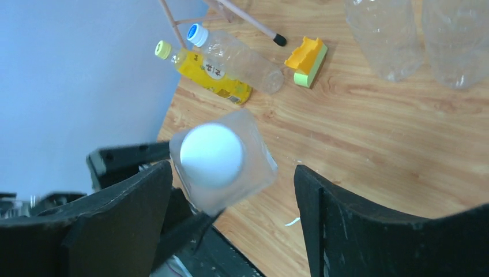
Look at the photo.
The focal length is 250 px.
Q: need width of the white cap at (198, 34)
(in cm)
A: About 3.2 cm, judging by the image.
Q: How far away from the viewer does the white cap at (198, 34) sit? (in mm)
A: 391 mm.
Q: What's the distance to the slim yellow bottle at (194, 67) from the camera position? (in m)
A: Looks like 0.469 m.
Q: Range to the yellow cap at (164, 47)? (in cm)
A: Looks like 43.7 cm.
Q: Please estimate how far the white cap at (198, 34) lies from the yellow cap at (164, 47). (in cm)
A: Roughly 8.3 cm.
